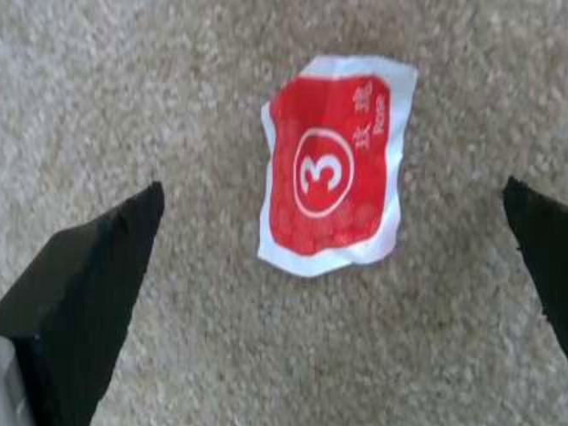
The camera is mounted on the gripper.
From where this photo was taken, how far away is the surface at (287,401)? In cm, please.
Maybe 14.0 centimetres.
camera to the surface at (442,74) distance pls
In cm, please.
The camera is 12.3 centimetres from the surface at (442,74).
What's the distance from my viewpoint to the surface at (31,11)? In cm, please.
Somewhere near 14.5 centimetres.
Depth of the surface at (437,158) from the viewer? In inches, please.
I'd say 4.9 inches.
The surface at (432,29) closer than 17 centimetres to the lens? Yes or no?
Yes.
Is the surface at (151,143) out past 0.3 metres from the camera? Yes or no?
No.
